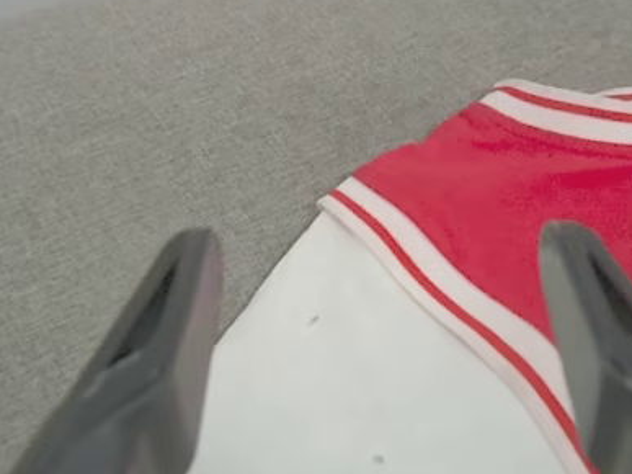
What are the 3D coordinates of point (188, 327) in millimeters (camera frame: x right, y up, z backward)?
(-13, -9, -89)

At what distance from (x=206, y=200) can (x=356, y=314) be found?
2.73 inches

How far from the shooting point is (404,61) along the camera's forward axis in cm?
33.2

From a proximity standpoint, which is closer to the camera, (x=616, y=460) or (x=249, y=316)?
(x=616, y=460)

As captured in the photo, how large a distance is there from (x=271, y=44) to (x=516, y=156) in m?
0.12

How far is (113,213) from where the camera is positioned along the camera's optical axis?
0.28 meters

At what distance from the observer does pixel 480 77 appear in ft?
1.07

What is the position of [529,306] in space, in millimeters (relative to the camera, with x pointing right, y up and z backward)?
(66, -21, -248)

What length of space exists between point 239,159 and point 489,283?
0.10m

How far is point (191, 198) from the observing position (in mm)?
284

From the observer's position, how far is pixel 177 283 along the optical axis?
0.315 ft

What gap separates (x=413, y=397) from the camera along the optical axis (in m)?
0.24

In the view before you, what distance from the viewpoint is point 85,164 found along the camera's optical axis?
0.958ft

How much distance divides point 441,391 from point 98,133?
0.16 metres

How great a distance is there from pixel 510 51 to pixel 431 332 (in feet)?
0.49

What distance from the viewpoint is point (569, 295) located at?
90 millimetres

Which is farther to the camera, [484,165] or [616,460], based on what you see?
[484,165]

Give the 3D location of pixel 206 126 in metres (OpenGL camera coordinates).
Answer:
(-0.041, 0.041, -0.305)

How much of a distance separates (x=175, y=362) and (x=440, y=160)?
0.21 metres

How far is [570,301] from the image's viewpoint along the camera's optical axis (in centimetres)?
8.8
